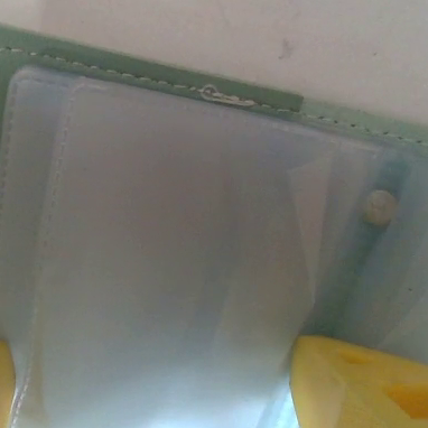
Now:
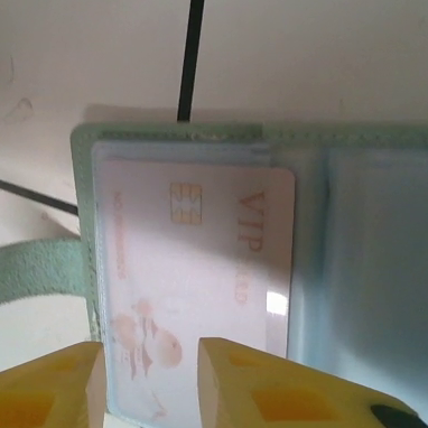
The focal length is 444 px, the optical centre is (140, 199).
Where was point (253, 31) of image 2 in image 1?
out of view
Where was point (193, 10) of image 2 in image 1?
out of view
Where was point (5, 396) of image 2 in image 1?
on the gripper
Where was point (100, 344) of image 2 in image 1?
on the gripper
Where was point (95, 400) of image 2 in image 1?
on the gripper
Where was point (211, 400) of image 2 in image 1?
on the gripper
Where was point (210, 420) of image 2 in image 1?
on the gripper
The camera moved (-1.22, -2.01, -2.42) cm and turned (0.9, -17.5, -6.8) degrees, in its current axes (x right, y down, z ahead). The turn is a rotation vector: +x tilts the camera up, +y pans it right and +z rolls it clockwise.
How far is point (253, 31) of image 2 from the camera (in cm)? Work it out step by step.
In image 1: out of view, so can't triangulate
Estimated depth ≈ 10.7 cm
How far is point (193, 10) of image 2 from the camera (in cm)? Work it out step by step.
In image 1: out of view, so can't triangulate
Estimated depth ≈ 11.4 cm
